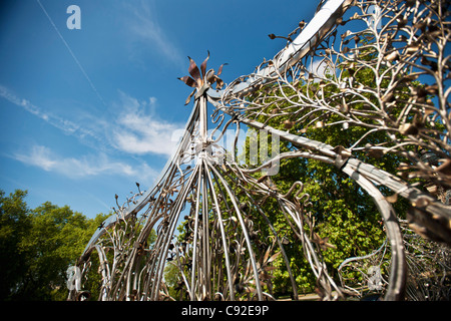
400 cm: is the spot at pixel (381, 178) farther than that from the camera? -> Nope.
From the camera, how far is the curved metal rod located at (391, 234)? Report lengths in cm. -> 157.7 cm.
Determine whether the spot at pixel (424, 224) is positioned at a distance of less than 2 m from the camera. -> Yep.
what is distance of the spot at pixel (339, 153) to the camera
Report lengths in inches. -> 78.4 in.
